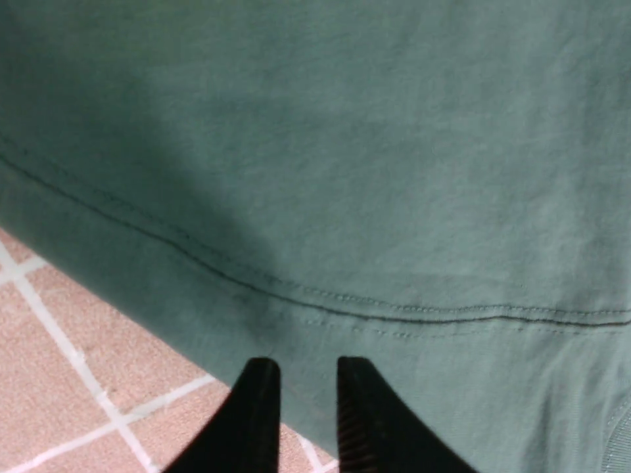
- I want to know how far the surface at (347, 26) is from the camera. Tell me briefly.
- Estimated at 131 mm.
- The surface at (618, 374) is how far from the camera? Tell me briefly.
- 201 mm from the camera.
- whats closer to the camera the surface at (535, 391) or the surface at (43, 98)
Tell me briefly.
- The nearer one is the surface at (43, 98).
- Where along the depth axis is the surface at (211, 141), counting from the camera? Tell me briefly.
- Maybe 130 mm.
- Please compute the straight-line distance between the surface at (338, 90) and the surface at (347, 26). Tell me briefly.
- Straight line: 14 mm.
